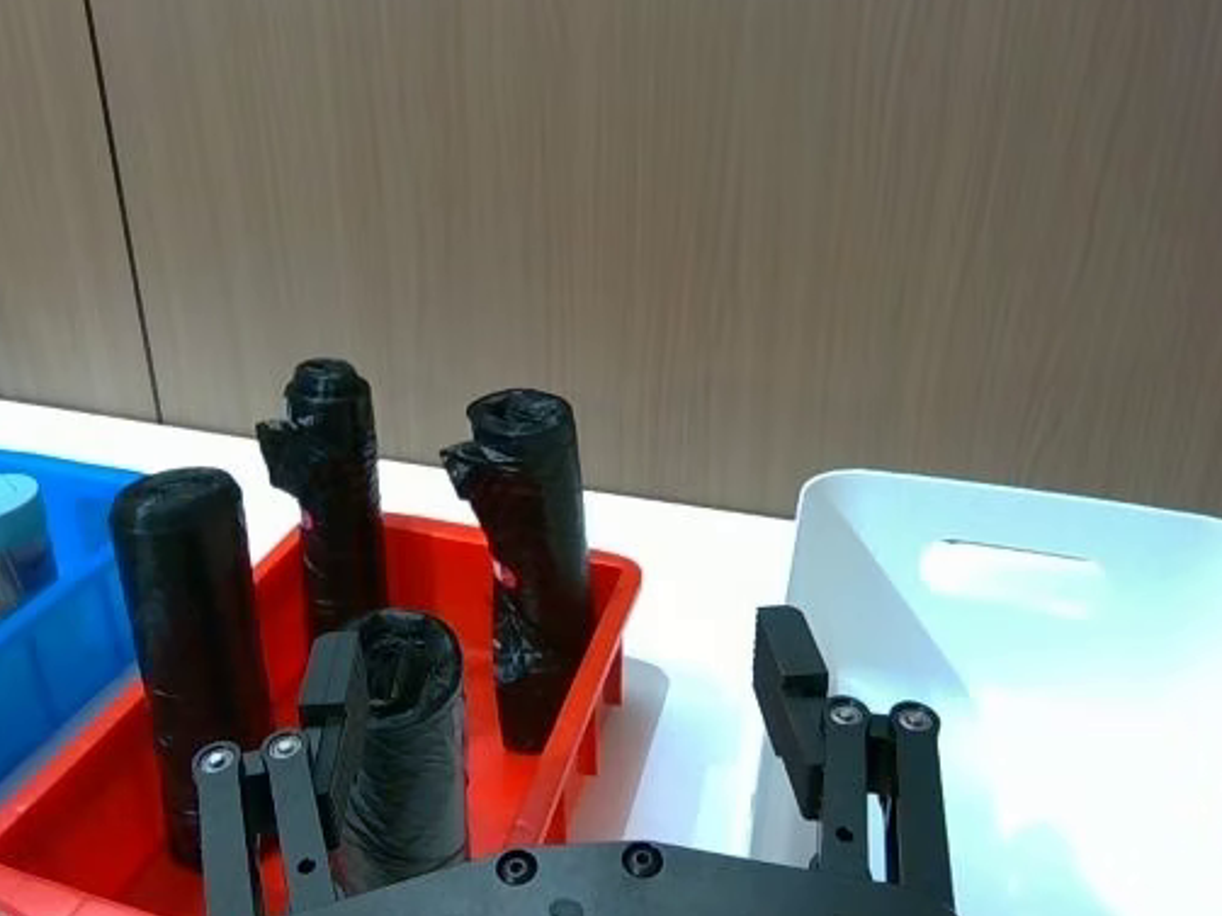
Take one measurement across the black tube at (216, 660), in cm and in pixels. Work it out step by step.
Real size ≈ 4.2 cm
Edge pixels: (142, 674), (261, 653)
Size in the image = √((261 - 142)² + (674 - 653)²) = 121 px
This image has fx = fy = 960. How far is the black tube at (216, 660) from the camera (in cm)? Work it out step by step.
Distance from the camera = focal length × real size / size in the image = 960 × 4.2 / 121 = 33.3 cm
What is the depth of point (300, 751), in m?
0.135
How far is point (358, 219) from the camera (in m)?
0.644
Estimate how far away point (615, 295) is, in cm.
60.8
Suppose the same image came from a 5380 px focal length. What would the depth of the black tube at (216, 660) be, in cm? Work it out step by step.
Distance from the camera = focal length × real size / size in the image = 5380 × 4.2 / 121 = 186.7 cm
